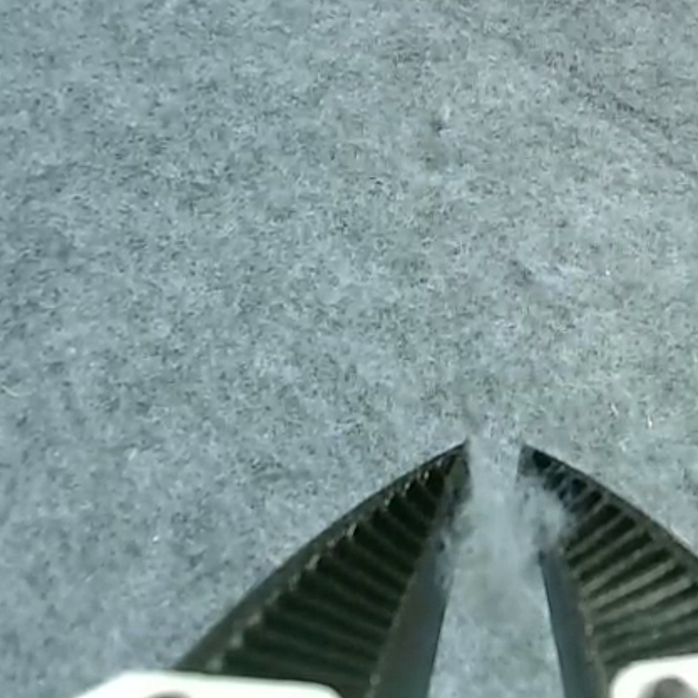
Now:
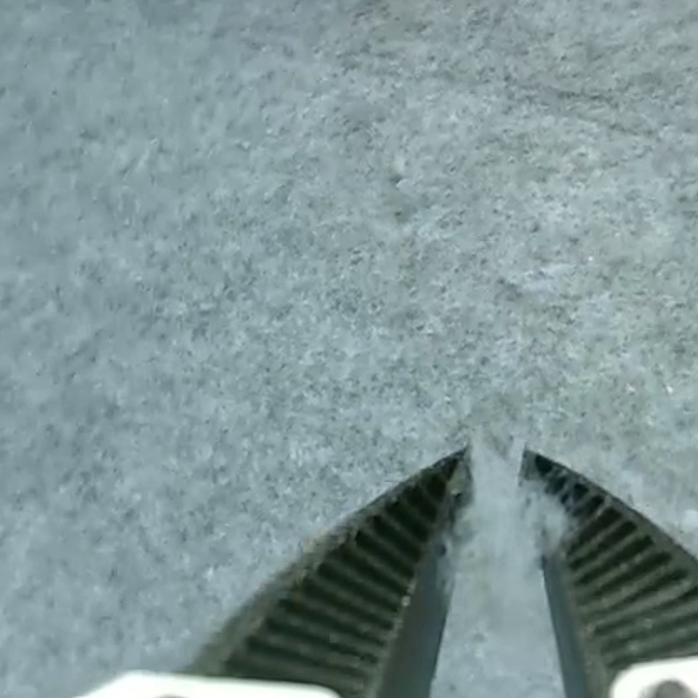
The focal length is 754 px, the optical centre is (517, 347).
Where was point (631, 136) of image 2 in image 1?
[676, 170]
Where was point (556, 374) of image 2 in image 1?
[545, 371]
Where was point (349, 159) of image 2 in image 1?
[392, 86]
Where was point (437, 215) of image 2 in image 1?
[469, 175]
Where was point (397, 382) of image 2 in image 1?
[385, 326]
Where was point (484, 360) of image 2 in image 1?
[478, 334]
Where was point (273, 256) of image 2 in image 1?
[288, 156]
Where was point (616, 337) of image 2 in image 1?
[611, 356]
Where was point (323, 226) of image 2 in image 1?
[350, 145]
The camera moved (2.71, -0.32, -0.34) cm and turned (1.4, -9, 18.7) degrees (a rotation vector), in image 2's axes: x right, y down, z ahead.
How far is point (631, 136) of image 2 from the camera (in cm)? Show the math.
Match in image 1: (676, 170)
Lens distortion: small
Without the rotation = (676, 170) rotated by (-1.4, 9, -18.7) degrees = (735, 120)
Disparity in x = 735 − 631 = 104 px
Pixels from centre = 735 − 517 = 218 px
Depth = (focal length × move right − pixels from centre × move ahead) ÷ disparity = (754 × 2.71 − 218 × (-0.34)) ÷ 104 = (2043.34 − (-74.12)) ÷ 104 = 2117.46 ÷ 104 = 20.4 cm
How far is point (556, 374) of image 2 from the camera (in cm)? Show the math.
Match in image 1: (545, 371)
Lens distortion: small
Without the rotation = (545, 371) rotated by (-1.4, 9, -18.7) degrees = (673, 360)
Disparity in x = 673 − 556 = 117 px
Pixels from centre = 673 − 517 = 156 px
Depth = (focal length × move right − pixels from centre × move ahead) ÷ disparity = (754 × 2.71 − 156 × (-0.34)) ÷ 117 = (2043.34 − (-53.04)) ÷ 117 = 2096.38 ÷ 117 = 17.9 cm
